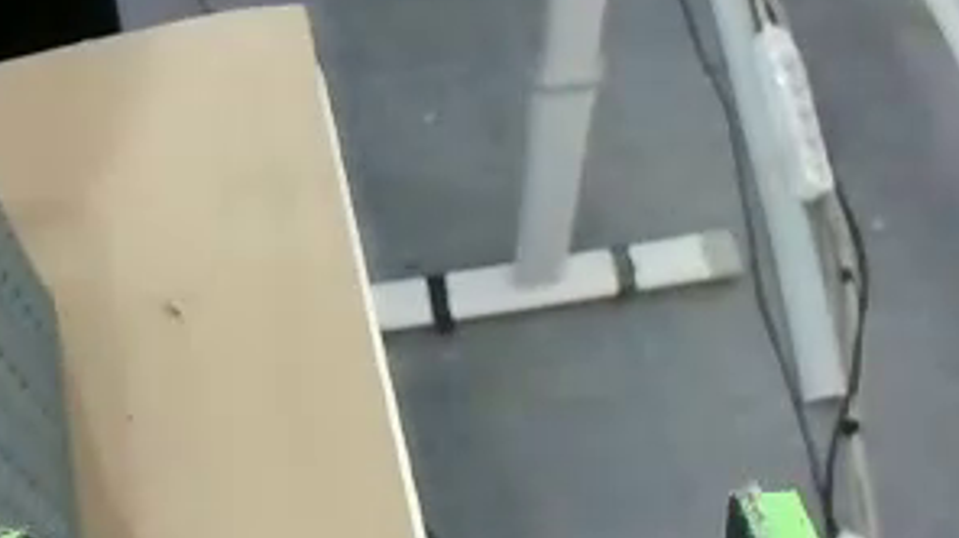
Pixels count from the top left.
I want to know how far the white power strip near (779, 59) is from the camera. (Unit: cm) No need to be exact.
152 cm

